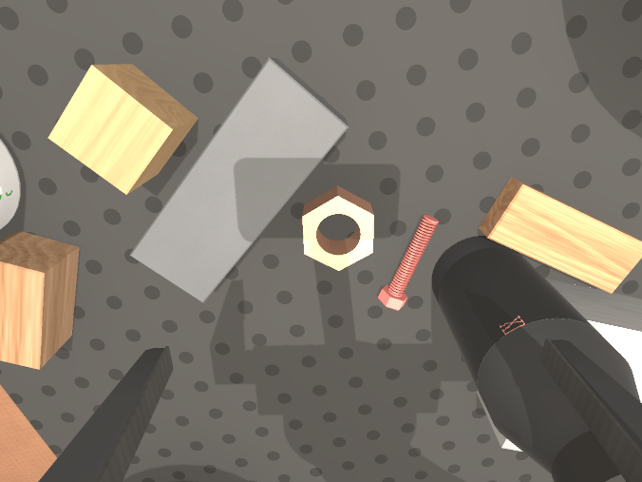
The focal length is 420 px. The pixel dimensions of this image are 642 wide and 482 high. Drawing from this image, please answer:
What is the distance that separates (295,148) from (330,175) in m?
0.035

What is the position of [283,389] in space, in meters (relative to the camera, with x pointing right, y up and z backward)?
(-0.022, -0.088, -0.248)

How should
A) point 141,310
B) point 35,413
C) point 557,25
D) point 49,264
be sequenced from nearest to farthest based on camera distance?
point 557,25 < point 49,264 < point 141,310 < point 35,413

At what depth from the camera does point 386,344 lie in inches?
9.22

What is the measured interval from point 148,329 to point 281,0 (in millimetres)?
178

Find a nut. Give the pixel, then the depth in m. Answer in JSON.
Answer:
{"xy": [348, 246], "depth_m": 0.200}

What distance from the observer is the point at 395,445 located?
0.265 m

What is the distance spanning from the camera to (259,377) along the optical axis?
24.5 cm

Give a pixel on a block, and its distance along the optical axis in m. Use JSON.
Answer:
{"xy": [240, 181], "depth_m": 0.170}

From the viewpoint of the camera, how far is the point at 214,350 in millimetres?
237

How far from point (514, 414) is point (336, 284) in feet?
0.358

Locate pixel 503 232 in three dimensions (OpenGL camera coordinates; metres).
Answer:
(0.084, 0.004, -0.191)

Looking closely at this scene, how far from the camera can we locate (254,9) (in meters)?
0.170

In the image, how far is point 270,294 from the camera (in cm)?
22.2

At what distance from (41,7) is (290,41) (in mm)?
101

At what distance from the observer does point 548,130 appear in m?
0.187

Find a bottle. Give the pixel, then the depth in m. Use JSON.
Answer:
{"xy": [509, 371], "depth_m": 0.132}

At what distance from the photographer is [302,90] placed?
0.156m

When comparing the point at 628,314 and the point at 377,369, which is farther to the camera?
the point at 377,369

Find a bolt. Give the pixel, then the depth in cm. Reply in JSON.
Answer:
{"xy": [407, 265], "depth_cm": 20.4}

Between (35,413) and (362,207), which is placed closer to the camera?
(362,207)
